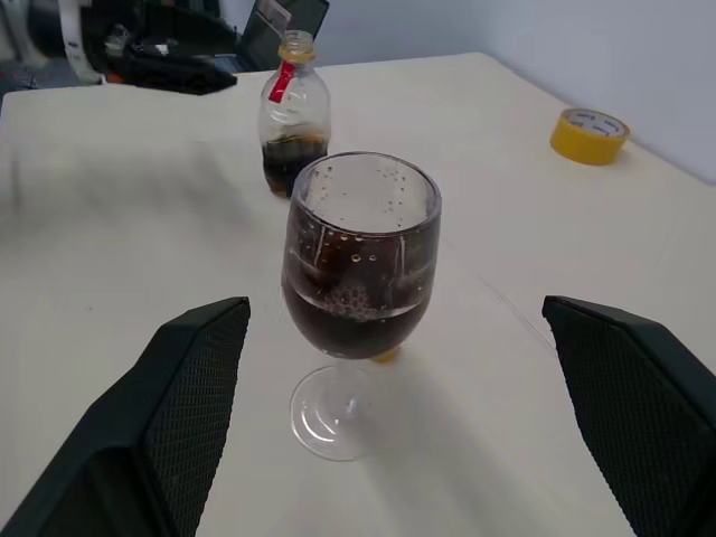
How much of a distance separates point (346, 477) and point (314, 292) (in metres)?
0.139

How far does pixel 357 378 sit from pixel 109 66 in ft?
0.935

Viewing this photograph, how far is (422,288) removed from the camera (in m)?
0.191

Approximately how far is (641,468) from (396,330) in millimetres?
126

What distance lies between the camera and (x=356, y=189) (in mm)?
207

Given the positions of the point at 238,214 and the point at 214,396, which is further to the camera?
the point at 238,214

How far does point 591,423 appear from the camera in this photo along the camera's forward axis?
84 millimetres

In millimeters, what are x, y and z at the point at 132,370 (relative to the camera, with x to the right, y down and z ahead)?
(-34, 16, 68)

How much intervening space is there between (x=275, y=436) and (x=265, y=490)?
32 millimetres

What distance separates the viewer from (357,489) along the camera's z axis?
10.11 inches

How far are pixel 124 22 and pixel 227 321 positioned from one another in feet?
1.045

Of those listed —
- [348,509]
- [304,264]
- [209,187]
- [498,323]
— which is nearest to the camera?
[304,264]

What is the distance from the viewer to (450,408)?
29.8 cm

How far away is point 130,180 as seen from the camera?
44.9 centimetres

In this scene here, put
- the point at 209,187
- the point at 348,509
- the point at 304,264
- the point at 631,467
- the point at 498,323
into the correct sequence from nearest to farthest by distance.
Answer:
the point at 631,467
the point at 304,264
the point at 348,509
the point at 498,323
the point at 209,187

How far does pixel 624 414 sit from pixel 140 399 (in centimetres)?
7.7

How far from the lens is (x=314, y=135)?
41.1 centimetres

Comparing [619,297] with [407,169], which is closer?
[407,169]

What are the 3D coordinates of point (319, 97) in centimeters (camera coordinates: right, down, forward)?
(-2.9, -15.4, 39.7)

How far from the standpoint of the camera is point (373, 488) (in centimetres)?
25.8

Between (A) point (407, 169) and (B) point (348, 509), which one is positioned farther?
(B) point (348, 509)

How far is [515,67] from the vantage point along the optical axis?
0.772 meters

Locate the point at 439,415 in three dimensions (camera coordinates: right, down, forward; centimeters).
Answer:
(5.8, 9.8, 29.4)
